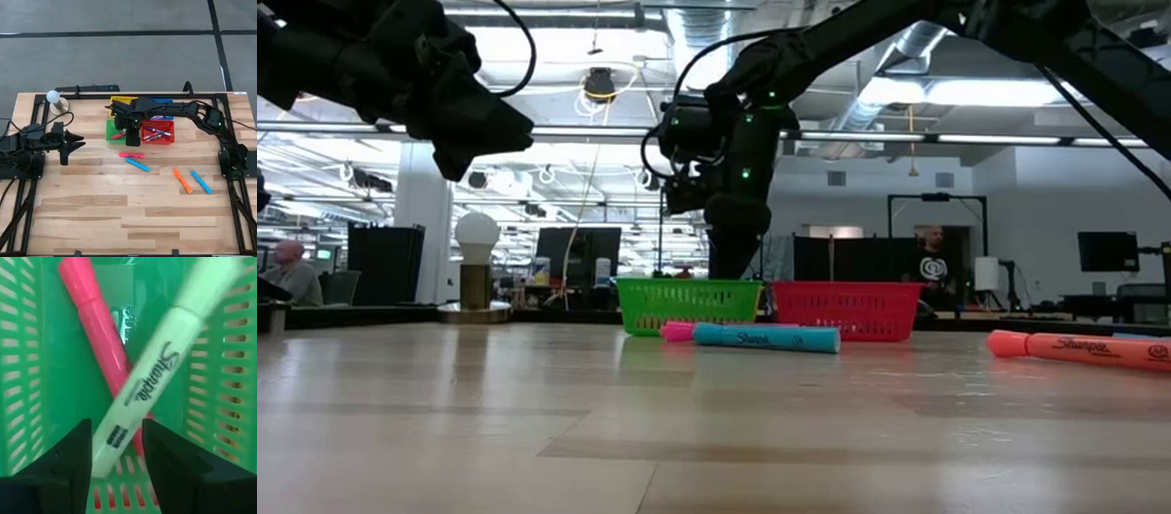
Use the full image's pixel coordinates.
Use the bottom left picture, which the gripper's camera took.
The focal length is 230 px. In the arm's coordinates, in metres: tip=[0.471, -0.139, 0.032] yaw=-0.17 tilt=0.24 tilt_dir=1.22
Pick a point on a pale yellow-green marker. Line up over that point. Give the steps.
Pale yellow-green marker: pixel (151, 378)
Where the gripper would land: (117, 426)
Offset right in the image ≈ 0.013 m
Offset up in the image ≈ 0.023 m
Image right, in the arm's axes = (cos(yaw), sin(yaw)) = (cos(-0.17), sin(-0.17)) = (0.986, -0.169)
Image up, in the arm's axes = (-sin(yaw), cos(yaw)) = (0.169, 0.986)
Move = offset right × image right + offset up × image up = 0.013 × (0.986, -0.169) + 0.023 × (0.169, 0.986) = (0.017, 0.020) m
Goal = tip + move = (0.471, -0.139) + (0.017, 0.020) = (0.488, -0.119) m
Distance to move = √(0.017² + 0.020²) = 0.026 m
Lined up before moving (within 0.02 m)? 0.026 ≥ 0.02, so no
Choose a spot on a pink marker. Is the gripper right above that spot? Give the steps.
Pink marker: pixel (94, 322)
Where the gripper would land: (117, 426)
Offset right in the image ≈ -0.011 m
Offset up in the image ≈ 0.051 m
Image right, in the arm's axes = (cos(yaw), sin(yaw)) = (cos(-0.17), sin(-0.17)) = (0.986, -0.169)
Image up, in the arm's axes = (-sin(yaw), cos(yaw)) = (0.169, 0.986)
Move = offset right × image right + offset up × image up = -0.011 × (0.986, -0.169) + 0.051 × (0.169, 0.986) = (-0.002, 0.052) m
Goal = tip + move = (0.471, -0.139) + (-0.002, 0.052) = (0.469, -0.087) m
Distance to move = √((-0.002)² + 0.052²) = 0.052 m
Lined up (within 0.02 m)? 0.052 ≥ 0.02, so no
